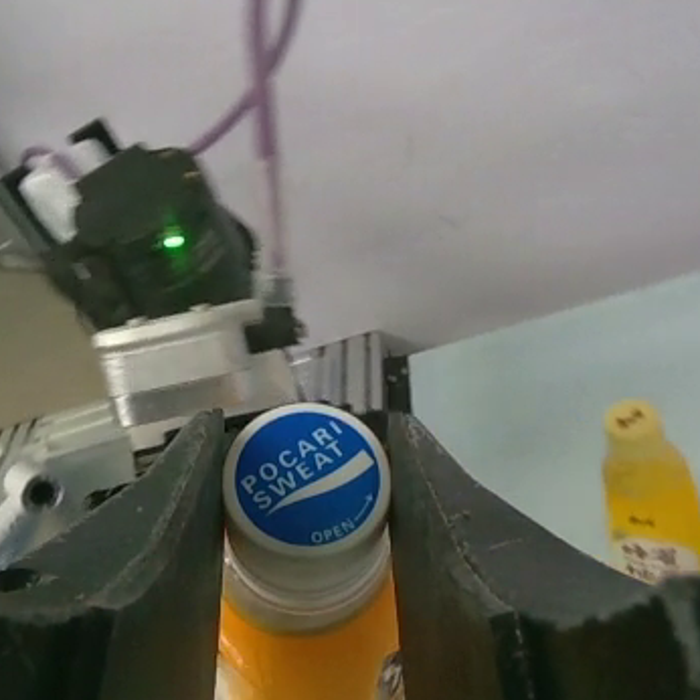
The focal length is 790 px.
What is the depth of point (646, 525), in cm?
46.4
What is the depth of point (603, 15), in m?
0.710
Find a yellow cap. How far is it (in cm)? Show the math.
Pixel: (630, 419)
Edge pixels: (603, 425), (657, 416)
Size in the image = sqrt((657 - 603)^2 + (425 - 416)^2) = 55 px
Actual size: about 2.9 cm
Distance from the camera = focal length * actual size / size in the image = 790 * 2.9 / 55 = 41.7 cm
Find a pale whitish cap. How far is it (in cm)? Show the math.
Pixel: (306, 470)
Edge pixels: (306, 403), (306, 605)
Size in the image = 605 - 403 = 202 px
Actual size: about 3.4 cm
Distance from the camera = focal length * actual size / size in the image = 790 * 3.4 / 202 = 13.3 cm
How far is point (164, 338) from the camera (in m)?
0.232
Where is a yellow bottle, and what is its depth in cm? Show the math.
Pixel: (662, 541)
Edge pixels: (608, 506), (692, 478)
Size in the image = sqrt((692 - 608)^2 + (506 - 478)^2) = 89 px
Actual size: about 5.1 cm
Distance from the camera = focal length * actual size / size in the image = 790 * 5.1 / 89 = 45.3 cm
